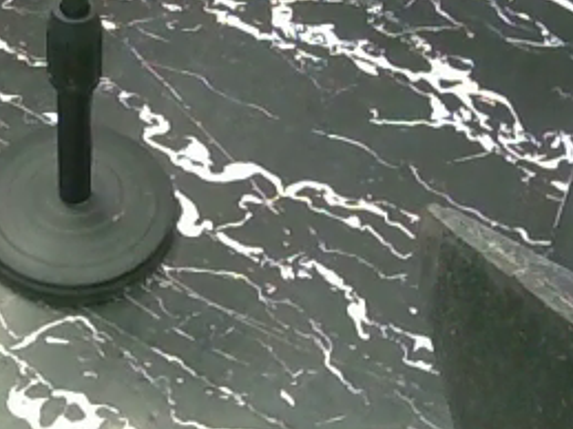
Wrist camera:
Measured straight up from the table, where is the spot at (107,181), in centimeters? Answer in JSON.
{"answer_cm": 1.7}
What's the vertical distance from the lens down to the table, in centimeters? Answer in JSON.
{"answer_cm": 39.3}
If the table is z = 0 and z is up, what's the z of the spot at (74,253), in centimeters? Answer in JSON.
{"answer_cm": 1.8}
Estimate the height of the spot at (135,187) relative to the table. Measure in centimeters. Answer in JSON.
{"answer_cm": 1.5}
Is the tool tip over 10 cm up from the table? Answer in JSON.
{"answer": true}
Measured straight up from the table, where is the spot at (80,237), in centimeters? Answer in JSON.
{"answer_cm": 1.8}
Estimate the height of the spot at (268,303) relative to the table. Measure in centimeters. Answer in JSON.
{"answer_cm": 0.0}
